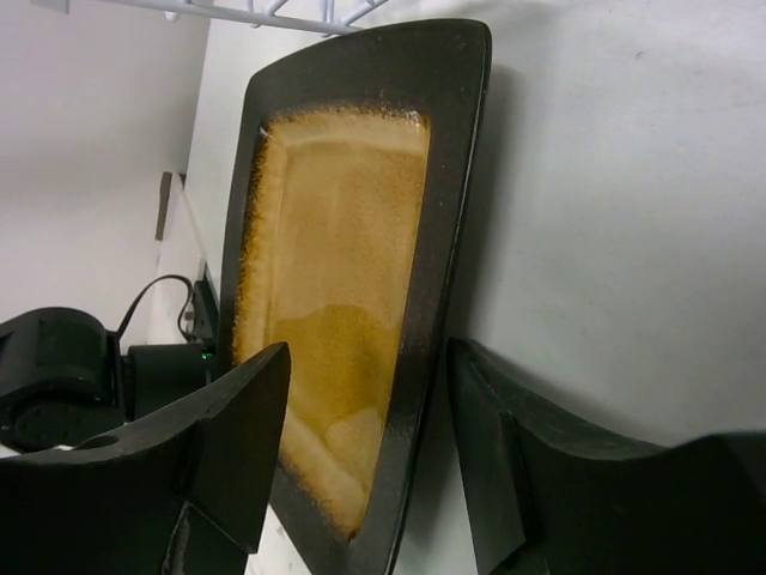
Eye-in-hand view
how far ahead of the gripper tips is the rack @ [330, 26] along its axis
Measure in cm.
Around 10.5 centimeters forward.
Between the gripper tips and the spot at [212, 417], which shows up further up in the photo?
The gripper tips are further up in the photo.
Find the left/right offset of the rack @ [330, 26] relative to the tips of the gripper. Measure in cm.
Probably 1.4 centimeters to the left.
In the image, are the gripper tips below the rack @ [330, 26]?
Yes.
